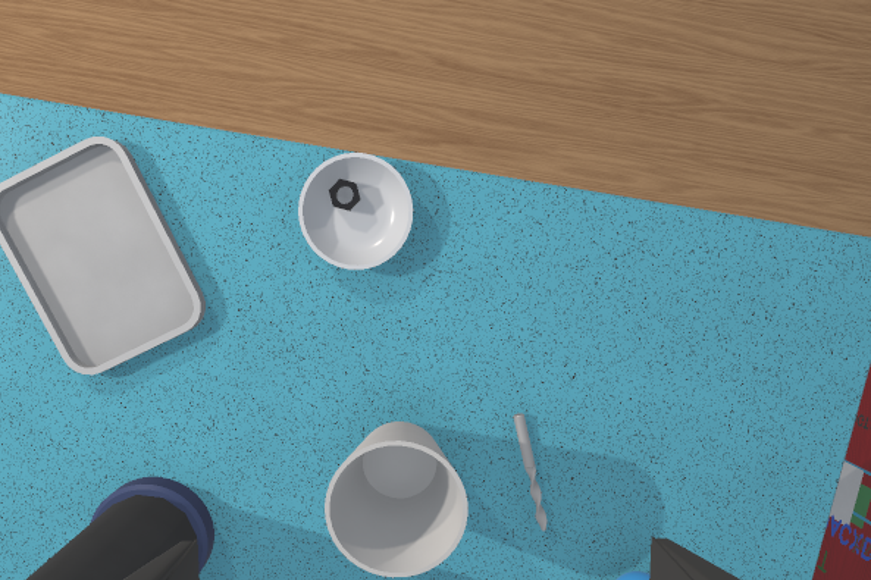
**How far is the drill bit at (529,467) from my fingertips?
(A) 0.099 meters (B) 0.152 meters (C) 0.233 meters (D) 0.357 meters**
D

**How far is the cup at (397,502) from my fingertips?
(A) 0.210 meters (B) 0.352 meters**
B

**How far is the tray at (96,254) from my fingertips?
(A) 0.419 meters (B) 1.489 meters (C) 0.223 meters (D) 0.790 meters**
A

